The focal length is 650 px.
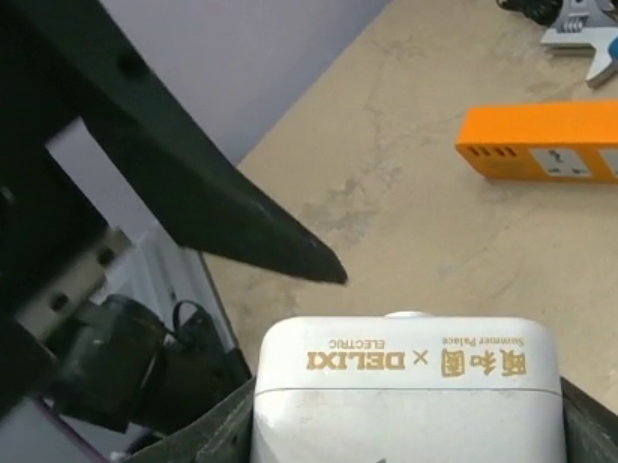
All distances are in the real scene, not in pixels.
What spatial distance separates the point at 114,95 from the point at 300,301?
388 mm

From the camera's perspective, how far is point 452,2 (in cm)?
62.5

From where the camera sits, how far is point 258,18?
69.7 centimetres

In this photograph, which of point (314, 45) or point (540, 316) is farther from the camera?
point (314, 45)

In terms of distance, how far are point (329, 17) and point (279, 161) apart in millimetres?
168

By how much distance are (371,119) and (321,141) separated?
0.06 meters

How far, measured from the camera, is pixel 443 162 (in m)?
0.52

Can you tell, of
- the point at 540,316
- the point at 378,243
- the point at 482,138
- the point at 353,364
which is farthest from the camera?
the point at 378,243

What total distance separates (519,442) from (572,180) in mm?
351

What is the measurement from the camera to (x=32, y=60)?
19.3cm

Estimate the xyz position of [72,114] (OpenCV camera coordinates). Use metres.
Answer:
(-0.067, -0.034, 0.203)

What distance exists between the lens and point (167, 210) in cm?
20.6

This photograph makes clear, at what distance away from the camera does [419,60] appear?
0.61 m

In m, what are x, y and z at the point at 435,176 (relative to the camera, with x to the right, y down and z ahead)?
(0.103, -0.045, 0.520)

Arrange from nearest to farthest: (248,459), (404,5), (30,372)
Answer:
(248,459), (30,372), (404,5)

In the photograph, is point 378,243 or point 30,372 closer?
point 30,372

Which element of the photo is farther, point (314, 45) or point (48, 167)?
point (314, 45)

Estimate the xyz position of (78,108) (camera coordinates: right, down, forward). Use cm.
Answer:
(-6.3, -3.4, 19.7)

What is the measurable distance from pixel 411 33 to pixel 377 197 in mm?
194

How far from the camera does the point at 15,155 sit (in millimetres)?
194

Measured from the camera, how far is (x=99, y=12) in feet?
0.61

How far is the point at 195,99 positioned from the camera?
720 mm

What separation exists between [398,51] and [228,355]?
33.3 centimetres
